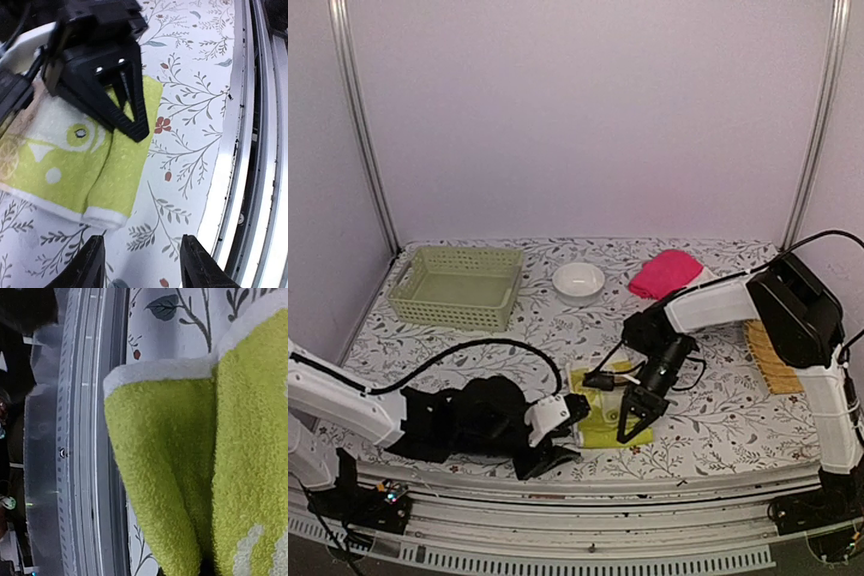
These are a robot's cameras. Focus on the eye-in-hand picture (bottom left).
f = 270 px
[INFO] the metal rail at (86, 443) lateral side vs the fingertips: Left
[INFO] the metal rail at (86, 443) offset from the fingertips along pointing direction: 5.0 in
